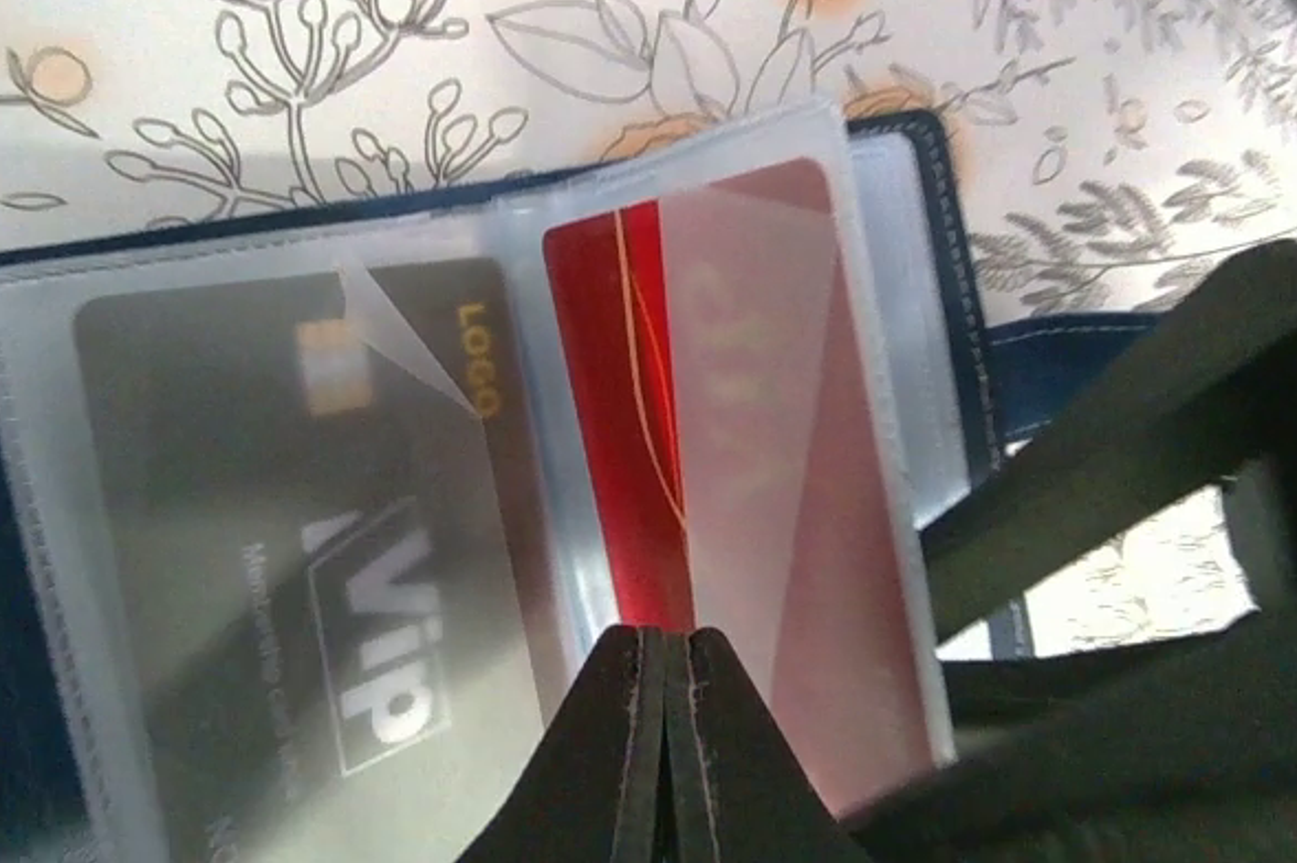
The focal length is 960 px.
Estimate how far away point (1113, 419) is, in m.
0.105
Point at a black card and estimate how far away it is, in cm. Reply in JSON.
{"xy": [324, 536], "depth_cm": 11.1}
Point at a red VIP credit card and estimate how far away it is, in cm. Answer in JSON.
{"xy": [688, 503], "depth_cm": 11.3}
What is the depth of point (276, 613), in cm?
10.7
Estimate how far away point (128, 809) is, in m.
0.100
